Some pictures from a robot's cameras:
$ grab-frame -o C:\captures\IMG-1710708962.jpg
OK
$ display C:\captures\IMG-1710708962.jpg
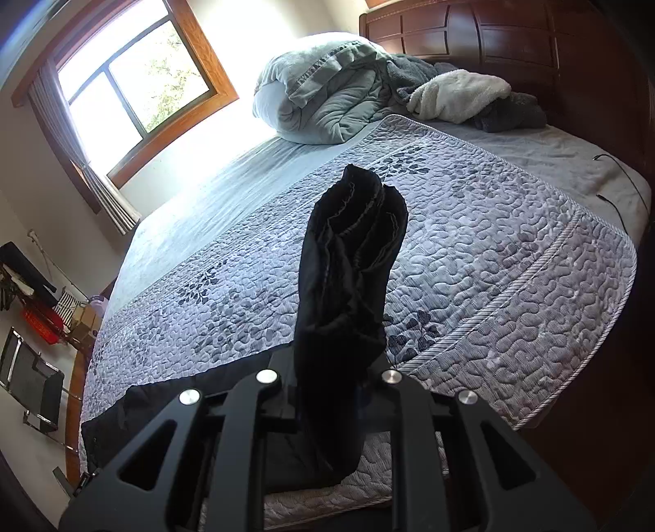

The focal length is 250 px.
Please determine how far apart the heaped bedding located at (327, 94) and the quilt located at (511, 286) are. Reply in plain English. 93.8 cm or so.
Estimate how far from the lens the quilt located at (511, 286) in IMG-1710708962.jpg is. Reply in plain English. Maybe 29.3 cm.
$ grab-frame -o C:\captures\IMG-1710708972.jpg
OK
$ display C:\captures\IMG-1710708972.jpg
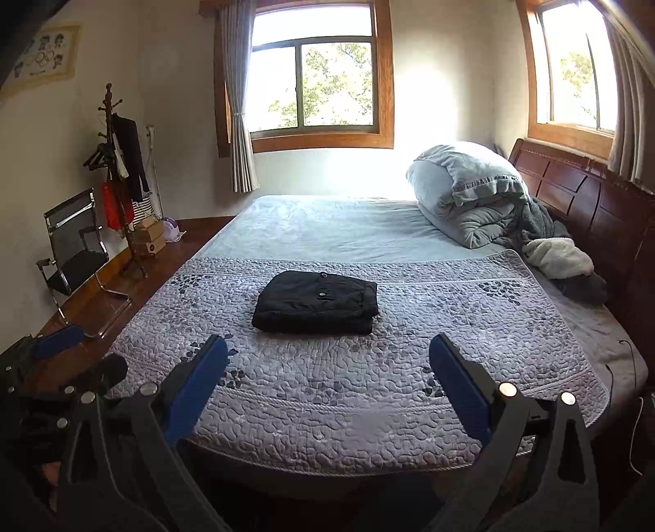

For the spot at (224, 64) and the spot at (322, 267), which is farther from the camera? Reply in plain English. The spot at (224, 64), it's more distant.
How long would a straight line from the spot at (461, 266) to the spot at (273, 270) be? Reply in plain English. approx 76.8 cm
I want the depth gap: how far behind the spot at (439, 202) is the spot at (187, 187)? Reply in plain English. 127.9 cm.
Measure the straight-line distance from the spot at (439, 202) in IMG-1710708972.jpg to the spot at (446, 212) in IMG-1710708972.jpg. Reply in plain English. Just about 6.7 cm.
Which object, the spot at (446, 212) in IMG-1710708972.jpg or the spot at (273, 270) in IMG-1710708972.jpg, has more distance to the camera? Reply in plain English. The spot at (446, 212) in IMG-1710708972.jpg is the farther one.
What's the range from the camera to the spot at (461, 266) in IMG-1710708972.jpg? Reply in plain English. 92.9 cm from the camera.
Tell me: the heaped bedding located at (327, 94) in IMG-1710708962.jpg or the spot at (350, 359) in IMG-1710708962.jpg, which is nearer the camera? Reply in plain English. The spot at (350, 359) in IMG-1710708962.jpg, it seems.
